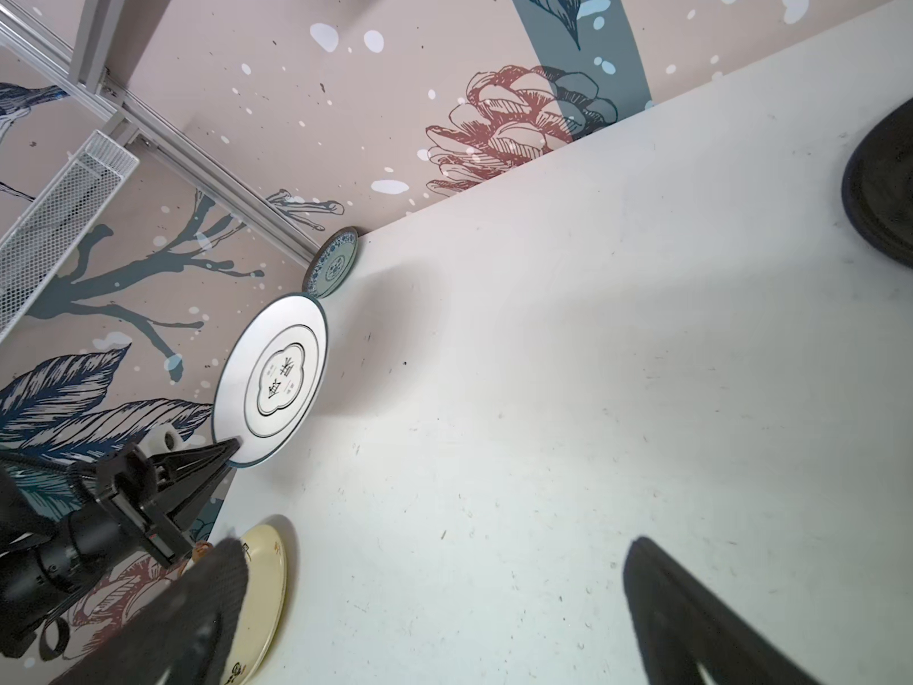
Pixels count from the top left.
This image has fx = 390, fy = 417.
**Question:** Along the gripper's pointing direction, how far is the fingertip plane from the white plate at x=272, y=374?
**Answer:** 289 millimeters

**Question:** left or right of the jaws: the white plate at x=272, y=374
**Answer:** left

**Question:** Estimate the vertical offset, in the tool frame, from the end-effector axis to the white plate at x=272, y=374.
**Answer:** down 131 millimeters

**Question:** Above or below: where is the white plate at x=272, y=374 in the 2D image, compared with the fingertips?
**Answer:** above

